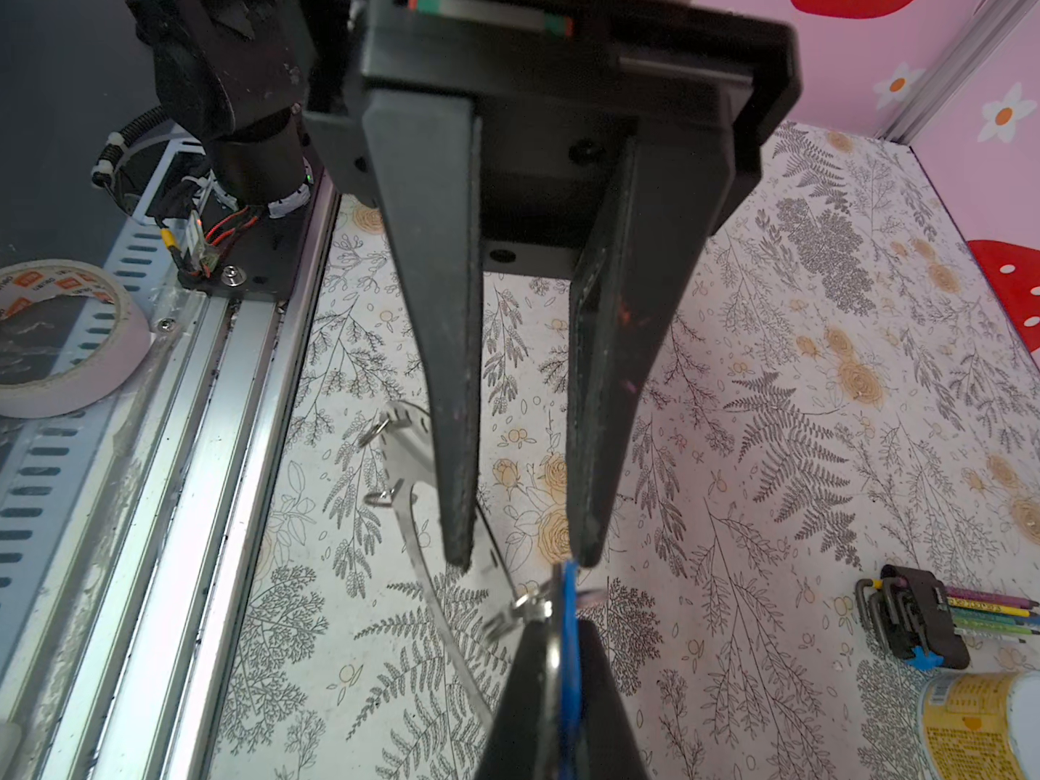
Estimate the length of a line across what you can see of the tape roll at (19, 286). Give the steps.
Actual size ≈ 9.5 cm
Edges: (11, 266), (60, 414)
Apparent size = √((60 - 11)² + (414 - 266)²) = 156 px
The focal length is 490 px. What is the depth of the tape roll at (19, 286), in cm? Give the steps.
Depth = focal length × actual size / apparent size = 490 × 9.5 / 156 = 29.8 cm
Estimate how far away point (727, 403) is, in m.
0.402
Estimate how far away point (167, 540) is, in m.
0.271
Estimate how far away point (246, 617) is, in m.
0.263
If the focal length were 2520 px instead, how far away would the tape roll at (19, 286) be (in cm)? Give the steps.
Depth = focal length × actual size / apparent size = 2520 × 9.5 / 156 = 153.5 cm
